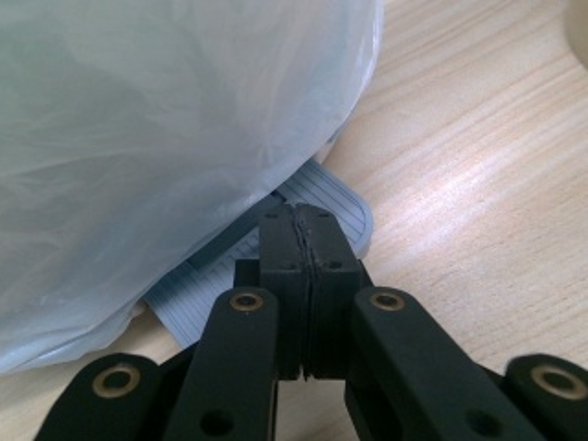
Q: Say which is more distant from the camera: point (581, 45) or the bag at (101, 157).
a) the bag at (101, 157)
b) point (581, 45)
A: b)
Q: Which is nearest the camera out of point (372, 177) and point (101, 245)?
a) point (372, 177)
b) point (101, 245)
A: b)
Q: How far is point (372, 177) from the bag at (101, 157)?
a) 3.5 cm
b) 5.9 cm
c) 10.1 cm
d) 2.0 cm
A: c)
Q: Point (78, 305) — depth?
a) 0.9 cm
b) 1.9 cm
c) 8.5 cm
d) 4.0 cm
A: c)
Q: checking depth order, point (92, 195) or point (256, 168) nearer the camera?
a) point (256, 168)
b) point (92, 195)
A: b)
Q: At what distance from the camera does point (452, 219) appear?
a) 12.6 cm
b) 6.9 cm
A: a)
